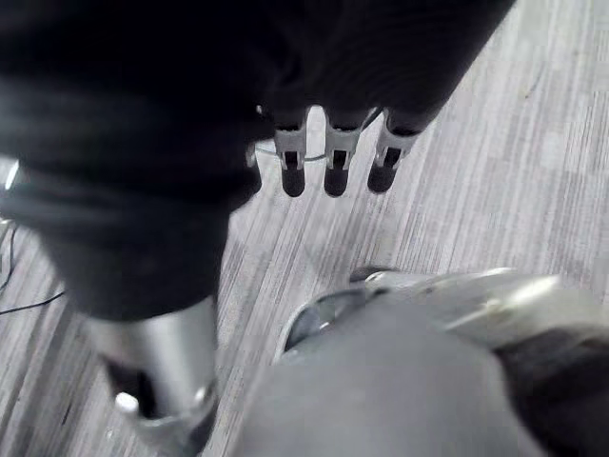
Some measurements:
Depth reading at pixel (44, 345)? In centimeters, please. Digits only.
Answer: 72.2
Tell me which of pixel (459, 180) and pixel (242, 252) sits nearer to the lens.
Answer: pixel (459, 180)
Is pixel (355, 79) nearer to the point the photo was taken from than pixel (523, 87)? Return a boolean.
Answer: true
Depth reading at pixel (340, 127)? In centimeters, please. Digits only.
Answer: 10.4
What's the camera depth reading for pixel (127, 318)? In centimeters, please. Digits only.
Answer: 10.5
